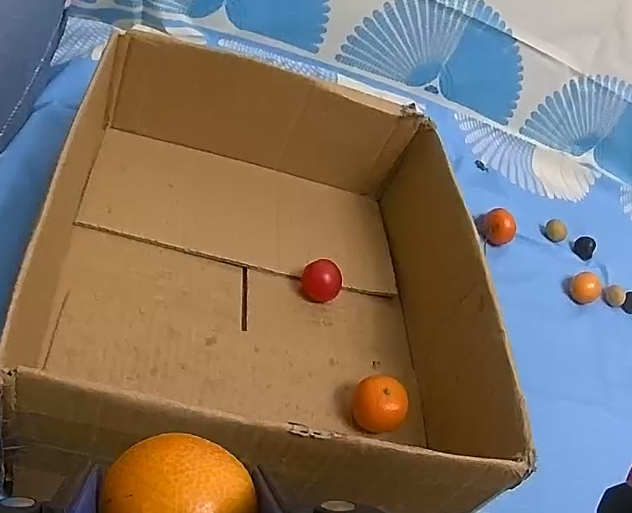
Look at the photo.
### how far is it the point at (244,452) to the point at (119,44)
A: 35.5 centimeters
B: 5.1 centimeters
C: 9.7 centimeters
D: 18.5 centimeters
A

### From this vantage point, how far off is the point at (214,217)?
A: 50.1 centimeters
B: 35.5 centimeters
A

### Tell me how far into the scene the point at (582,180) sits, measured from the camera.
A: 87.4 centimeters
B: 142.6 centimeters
A

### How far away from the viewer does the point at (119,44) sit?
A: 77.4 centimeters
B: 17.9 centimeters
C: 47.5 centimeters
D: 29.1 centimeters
C

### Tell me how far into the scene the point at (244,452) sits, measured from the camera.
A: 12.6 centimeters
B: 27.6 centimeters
B

